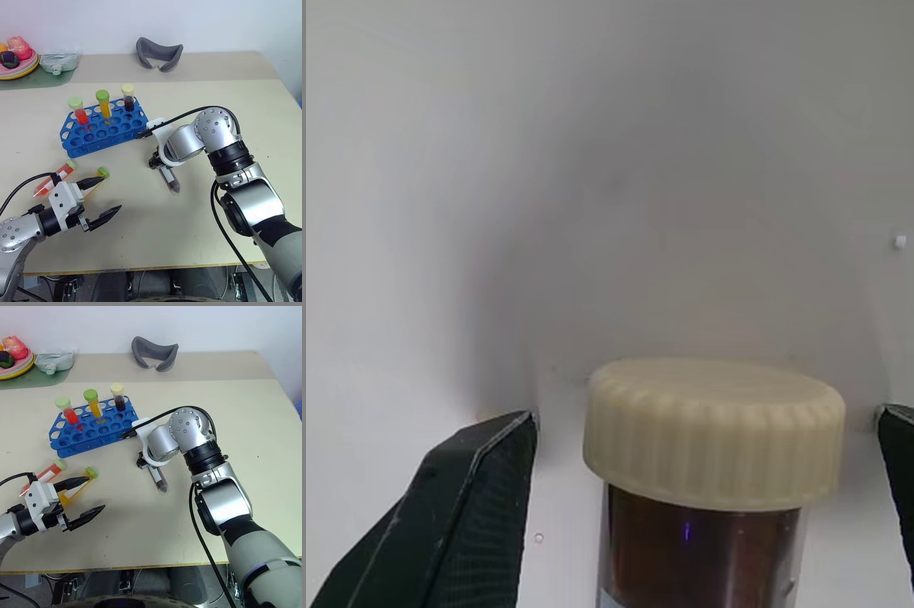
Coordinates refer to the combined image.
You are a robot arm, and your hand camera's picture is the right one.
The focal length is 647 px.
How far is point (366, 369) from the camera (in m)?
0.105
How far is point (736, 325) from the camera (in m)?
0.097
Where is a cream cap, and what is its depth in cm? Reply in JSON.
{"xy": [712, 434], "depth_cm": 7.4}
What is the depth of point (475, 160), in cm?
9.4
